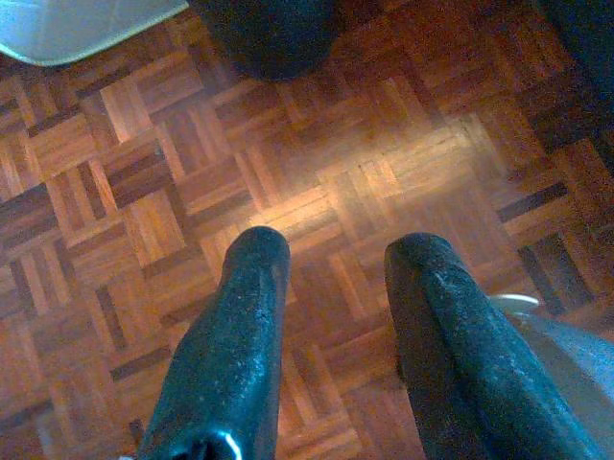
1. Work out which of the spot at pixel (x=467, y=173) and the spot at pixel (x=82, y=59) is closer to the camera.
That's the spot at pixel (x=467, y=173).
2. What distance is the spot at pixel (x=212, y=309) from the camera at?
The spot at pixel (x=212, y=309) sits about 68 millimetres away.
3. I want to know how far the spot at pixel (x=484, y=271) is from the camera.
Depth: 648 millimetres.
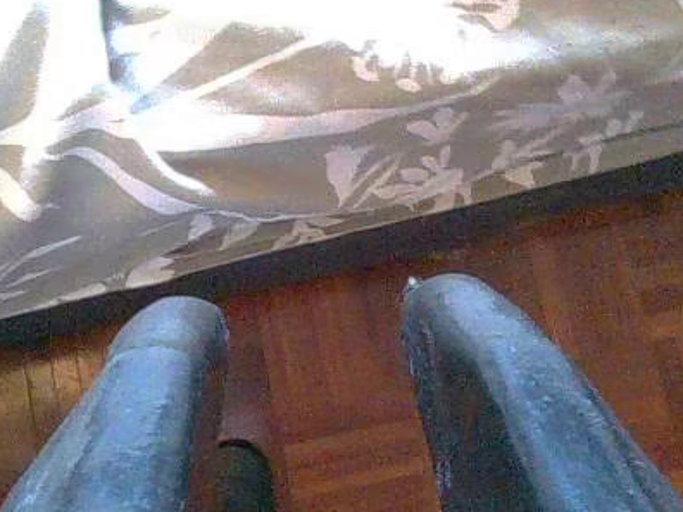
4. Work out which of the spot at pixel (x=294, y=340) and the spot at pixel (x=304, y=80) is closer to the camera.
That's the spot at pixel (x=304, y=80).
5. What distance is the spot at pixel (x=583, y=102) from the camera at?
The spot at pixel (x=583, y=102) sits about 356 millimetres away.
6. I want to know how far the spot at pixel (x=64, y=147) is from the camera.
Depth: 291 millimetres.
